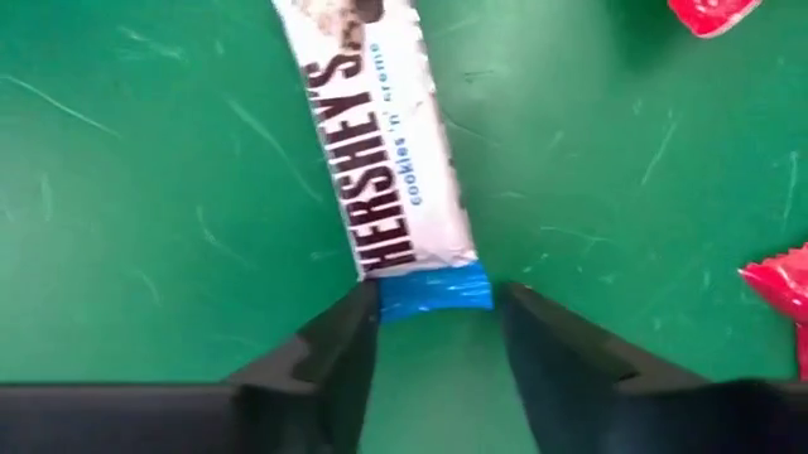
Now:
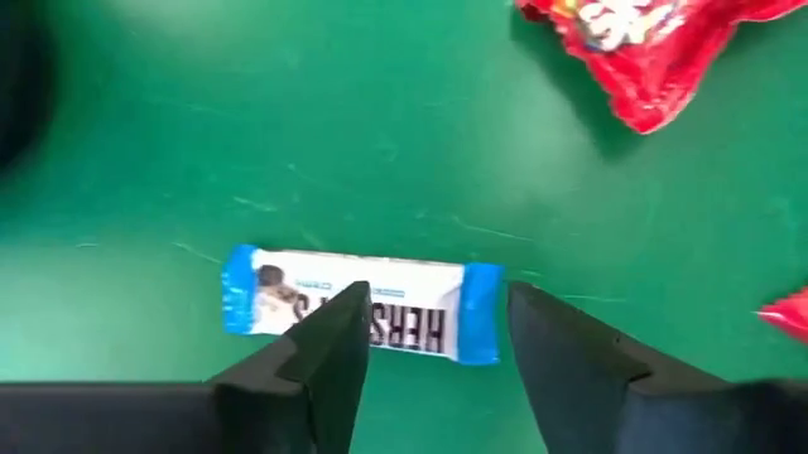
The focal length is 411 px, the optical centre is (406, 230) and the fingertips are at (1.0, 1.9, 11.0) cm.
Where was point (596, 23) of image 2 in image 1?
out of view
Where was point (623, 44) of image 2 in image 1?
out of view
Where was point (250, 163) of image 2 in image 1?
out of view
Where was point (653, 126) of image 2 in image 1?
[713, 29]
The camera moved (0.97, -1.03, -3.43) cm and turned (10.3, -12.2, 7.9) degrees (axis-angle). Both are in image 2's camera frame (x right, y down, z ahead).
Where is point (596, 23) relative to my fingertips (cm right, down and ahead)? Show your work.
In image 1: out of view, so can't triangulate
Depth by eye: about 12.2 cm
Right of the camera = (x - centre x) * depth / focal length = (596 - 406) * 12.2 / 411 = 5.6 cm
Down from the camera = (y - centre y) * depth / focal length = (23 - 230) * 12.2 / 411 = -6.1 cm
From the fingertips = (right, down, depth) - fingertips = (5.6, -6.1, 12.2) - (1.0, 1.9, 11.0) = (4.6, -8.0, 1.2) cm
Is that point where the fingertips would close? no
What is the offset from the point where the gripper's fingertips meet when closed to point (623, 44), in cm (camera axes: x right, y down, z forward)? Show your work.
In image 1: out of view, so can't triangulate
Depth by eye: about 12.0 cm
Right of the camera = (x - centre x) * depth / focal length = (623 - 406) * 12.0 / 411 = 6.3 cm
Down from the camera = (y - centre y) * depth / focal length = (44 - 230) * 12.0 / 411 = -5.4 cm
From the fingertips = (right, down, depth) - fingertips = (6.3, -5.4, 12.0) - (1.0, 1.9, 11.0) = (5.3, -7.3, 1.0) cm
Is that point where the fingertips would close? no
